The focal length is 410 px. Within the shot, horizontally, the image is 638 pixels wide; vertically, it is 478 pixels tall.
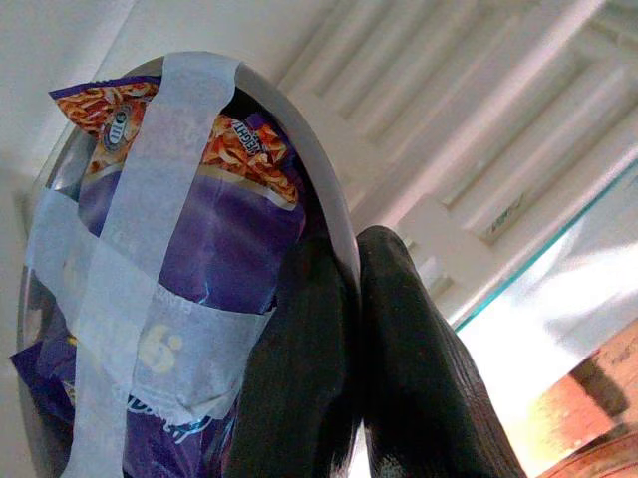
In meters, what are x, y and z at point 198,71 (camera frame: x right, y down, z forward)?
(-0.032, -0.045, 0.109)

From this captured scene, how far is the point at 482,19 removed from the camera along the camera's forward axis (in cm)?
25.0

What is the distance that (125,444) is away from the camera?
11.4 centimetres

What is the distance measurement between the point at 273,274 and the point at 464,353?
5.7 centimetres

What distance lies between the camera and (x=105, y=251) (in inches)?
4.40

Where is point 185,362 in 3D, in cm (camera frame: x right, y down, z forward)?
(-3.5, 3.4, 10.6)

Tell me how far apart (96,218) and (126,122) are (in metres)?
0.031

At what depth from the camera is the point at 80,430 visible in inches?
4.78

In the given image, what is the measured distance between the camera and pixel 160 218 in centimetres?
10.7

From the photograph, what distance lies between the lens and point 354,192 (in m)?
0.278

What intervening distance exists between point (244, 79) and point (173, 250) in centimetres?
4.9

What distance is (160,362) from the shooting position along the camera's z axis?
0.352 ft

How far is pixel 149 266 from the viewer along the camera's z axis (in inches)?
4.24

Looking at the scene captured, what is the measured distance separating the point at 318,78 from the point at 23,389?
10.59 inches

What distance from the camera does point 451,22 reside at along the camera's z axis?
262 mm

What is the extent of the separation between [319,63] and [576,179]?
0.203m

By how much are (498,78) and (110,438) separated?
257mm

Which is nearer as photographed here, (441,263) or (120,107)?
(120,107)

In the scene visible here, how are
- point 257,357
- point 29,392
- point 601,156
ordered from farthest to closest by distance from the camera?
point 601,156, point 29,392, point 257,357

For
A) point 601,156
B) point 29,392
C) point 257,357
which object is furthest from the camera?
point 601,156

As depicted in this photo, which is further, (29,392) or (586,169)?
(586,169)

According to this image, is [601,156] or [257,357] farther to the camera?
[601,156]

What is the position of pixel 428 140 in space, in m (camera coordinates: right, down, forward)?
(0.070, -0.060, 0.255)
